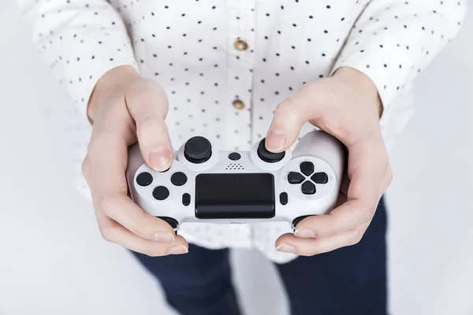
Input: What would the touchpad at 235,196 measure tip to tip?
Output: 57 mm
Input: What's the span of the video game controller at 240,183 along its longest direction?
Output: 158 mm
Input: how far away is the video game controller at 240,183 from the camera in this shot
Output: 579 mm
